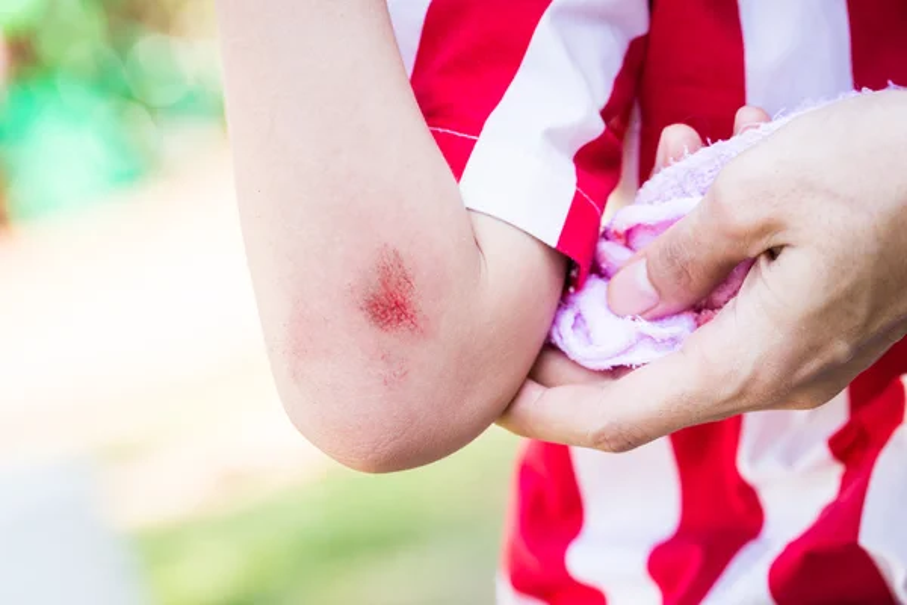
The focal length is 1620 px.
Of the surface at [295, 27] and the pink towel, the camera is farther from the pink towel.
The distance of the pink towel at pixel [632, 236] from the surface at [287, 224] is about 144 mm.
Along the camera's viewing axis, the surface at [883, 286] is 554 mm out.
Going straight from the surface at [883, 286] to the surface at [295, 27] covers 217 mm.
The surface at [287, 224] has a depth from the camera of 547 mm.
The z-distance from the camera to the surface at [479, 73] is 602 mm.
